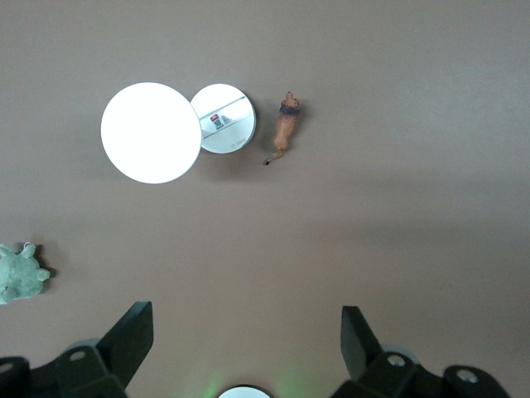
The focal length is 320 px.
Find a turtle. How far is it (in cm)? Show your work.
Location: (19, 274)
Opposite edges: (25, 243), (25, 298)
Apparent span = 298 - 243 = 55 px
Actual span: about 11.0 cm
Distance = focal length * actual span / apparent span = 320 * 11.0 / 55 = 64.0 cm
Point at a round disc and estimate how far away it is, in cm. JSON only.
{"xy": [149, 133], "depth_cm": 37.8}
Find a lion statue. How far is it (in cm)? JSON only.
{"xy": [286, 129], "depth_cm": 53.3}
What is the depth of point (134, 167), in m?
0.384
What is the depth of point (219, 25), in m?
0.556
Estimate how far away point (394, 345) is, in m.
0.661
